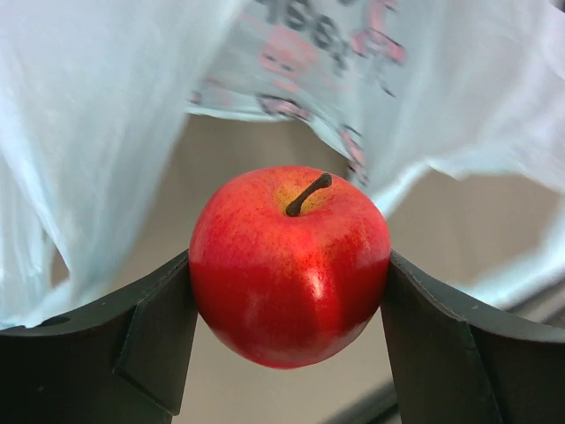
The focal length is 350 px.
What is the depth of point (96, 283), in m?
0.219
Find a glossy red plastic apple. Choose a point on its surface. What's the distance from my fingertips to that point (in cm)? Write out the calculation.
Where the fingertips would meet: pixel (289, 257), depth ≈ 14.9 cm
Glossy red plastic apple: pixel (290, 265), depth ≈ 10.3 cm
Forward = object depth − fingertip depth = 10.3 − 14.9 = -4.6 cm
Right of the fingertips ≈ 0.0 cm
Down from the fingertips ≈ -0.3 cm
Distance = √(forward² + right² + down²) = √((-4.6)² + 0.0² + (-0.3)²) = 4.6 cm
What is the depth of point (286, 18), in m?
0.264
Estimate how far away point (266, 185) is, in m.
0.128
